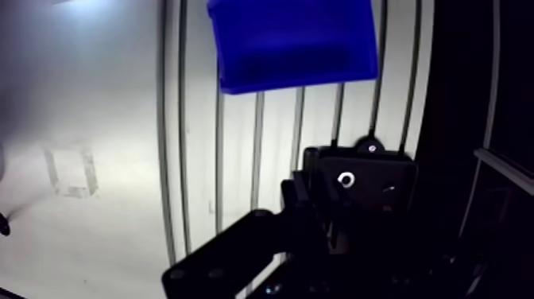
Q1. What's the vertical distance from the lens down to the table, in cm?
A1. It's 37.1 cm up.

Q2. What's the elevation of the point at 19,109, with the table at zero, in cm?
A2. It's 0.0 cm up.

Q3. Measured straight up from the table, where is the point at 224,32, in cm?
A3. It's 2.0 cm up.

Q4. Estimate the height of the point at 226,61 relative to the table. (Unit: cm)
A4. It's 2.6 cm up.

